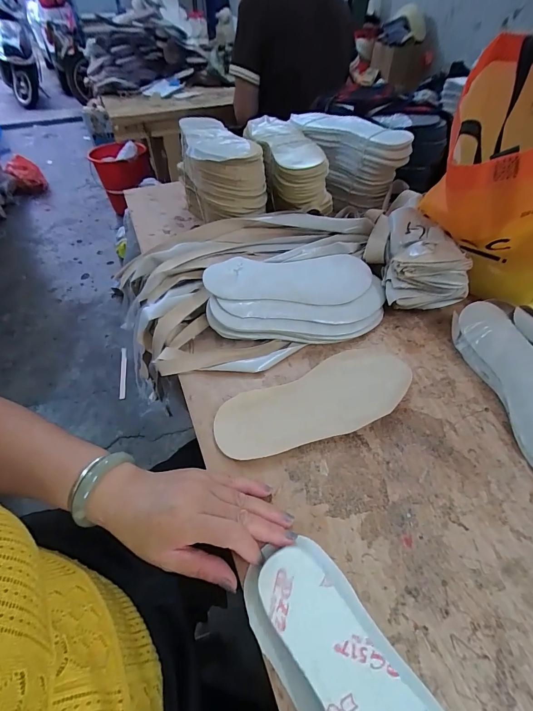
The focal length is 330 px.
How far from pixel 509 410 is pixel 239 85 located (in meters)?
1.257

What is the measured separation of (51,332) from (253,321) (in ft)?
4.573

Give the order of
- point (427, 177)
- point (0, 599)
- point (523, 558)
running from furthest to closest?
1. point (427, 177)
2. point (523, 558)
3. point (0, 599)

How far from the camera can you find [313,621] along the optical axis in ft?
0.793

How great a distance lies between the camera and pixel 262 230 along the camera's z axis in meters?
0.532

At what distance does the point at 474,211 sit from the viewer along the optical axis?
380 mm

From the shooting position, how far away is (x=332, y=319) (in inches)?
17.49

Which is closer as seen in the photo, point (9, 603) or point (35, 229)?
point (9, 603)

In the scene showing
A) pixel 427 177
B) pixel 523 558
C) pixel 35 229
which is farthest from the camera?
pixel 35 229

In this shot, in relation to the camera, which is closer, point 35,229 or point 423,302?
point 423,302

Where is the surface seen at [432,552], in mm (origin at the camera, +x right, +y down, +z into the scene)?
(143, 170, 288)

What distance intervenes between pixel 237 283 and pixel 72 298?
1.541 m

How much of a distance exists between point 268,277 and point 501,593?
1.300 ft

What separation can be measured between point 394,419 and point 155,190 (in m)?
0.735

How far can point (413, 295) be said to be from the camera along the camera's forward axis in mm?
451

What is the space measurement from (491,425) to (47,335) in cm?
162.2

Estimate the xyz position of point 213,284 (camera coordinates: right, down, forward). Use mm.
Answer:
(-69, -92, 435)

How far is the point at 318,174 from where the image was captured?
0.517 m

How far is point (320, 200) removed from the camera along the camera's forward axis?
567 mm

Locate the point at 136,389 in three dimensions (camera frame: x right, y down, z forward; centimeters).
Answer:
(-48.6, 12.7, 125.3)

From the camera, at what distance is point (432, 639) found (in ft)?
0.821

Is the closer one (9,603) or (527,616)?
(9,603)

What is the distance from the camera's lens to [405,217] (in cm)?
46.9
